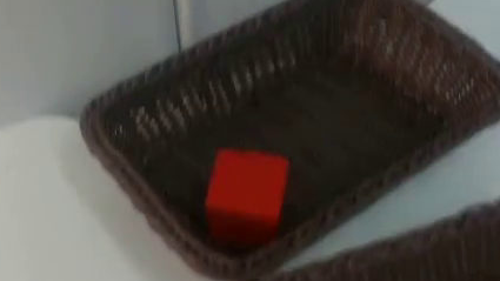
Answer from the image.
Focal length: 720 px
(1) Give me the width of the red cube @ 246,194, please. In inches, please.
Solution: 2.0
(2) What depth does the camera see the red cube @ 246,194 at, in inches?
Solution: 18.9
